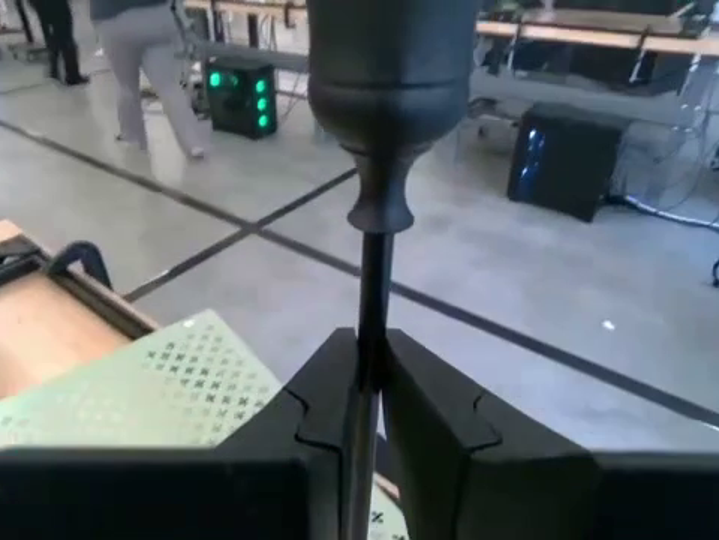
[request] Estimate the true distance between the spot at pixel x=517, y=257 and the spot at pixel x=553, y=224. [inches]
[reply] 15.5
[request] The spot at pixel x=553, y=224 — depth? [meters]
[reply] 2.494
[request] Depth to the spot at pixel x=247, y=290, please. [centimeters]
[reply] 200.8
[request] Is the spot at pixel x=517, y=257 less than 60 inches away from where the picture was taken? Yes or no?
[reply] no
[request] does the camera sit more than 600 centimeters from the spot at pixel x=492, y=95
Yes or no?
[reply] no
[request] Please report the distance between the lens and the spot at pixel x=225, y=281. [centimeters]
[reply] 205.3
